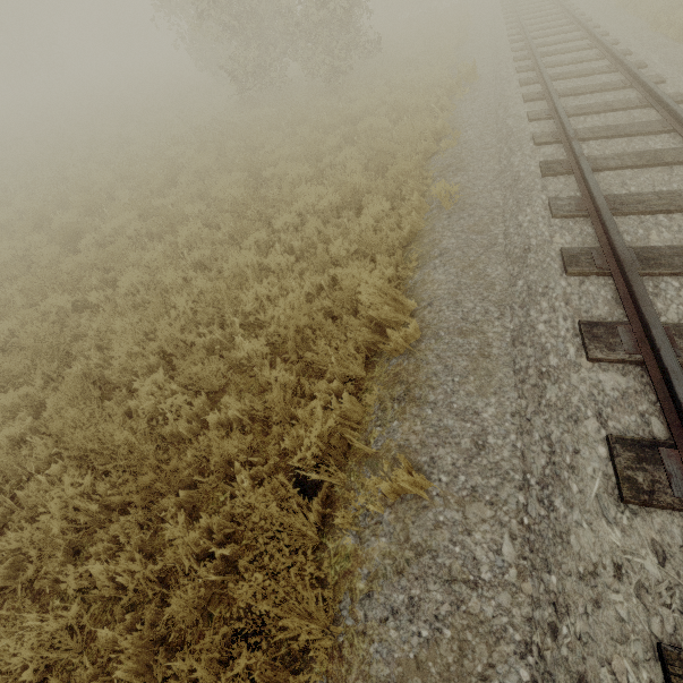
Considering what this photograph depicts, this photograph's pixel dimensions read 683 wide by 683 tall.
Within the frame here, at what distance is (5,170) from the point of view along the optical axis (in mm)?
14169

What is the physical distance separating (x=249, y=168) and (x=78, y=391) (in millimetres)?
6742

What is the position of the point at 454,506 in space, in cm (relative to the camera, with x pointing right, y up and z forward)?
(85, -125, 278)

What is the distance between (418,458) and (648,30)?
14813 mm

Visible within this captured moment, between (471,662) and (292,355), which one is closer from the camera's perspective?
(471,662)

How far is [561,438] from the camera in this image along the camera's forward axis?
2864mm

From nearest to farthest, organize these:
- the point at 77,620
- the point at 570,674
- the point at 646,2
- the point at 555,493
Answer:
the point at 570,674 → the point at 555,493 → the point at 77,620 → the point at 646,2

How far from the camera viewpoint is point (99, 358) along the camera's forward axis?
5.22 m

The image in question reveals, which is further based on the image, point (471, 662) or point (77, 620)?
point (77, 620)

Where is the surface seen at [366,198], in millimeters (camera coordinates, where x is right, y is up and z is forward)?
(471, 2733, 6883)

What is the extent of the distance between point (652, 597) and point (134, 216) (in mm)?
9996

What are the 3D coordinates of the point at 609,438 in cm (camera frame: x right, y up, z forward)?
(197, -71, 271)

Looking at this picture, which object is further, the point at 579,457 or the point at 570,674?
the point at 579,457

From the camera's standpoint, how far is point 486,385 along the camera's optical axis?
11.3ft

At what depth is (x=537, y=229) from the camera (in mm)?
4716

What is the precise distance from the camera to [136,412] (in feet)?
14.6

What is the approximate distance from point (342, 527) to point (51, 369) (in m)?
4.96

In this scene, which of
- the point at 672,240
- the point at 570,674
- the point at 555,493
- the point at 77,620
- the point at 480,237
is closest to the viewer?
the point at 570,674

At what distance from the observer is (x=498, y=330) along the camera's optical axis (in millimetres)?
3876

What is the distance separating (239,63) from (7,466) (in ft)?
47.8

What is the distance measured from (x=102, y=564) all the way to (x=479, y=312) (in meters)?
4.56

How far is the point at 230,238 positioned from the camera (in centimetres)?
719

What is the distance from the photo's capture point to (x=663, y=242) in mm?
4092
